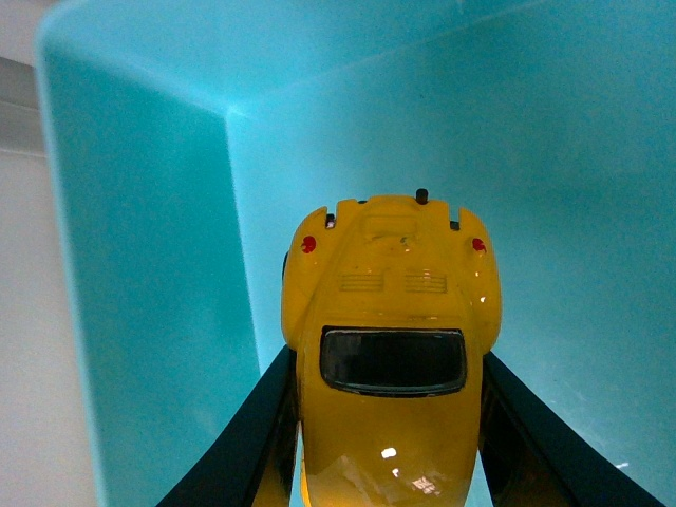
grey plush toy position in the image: not visible
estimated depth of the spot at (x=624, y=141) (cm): 17.6
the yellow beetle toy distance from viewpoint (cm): 7.3
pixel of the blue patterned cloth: no blue patterned cloth in view
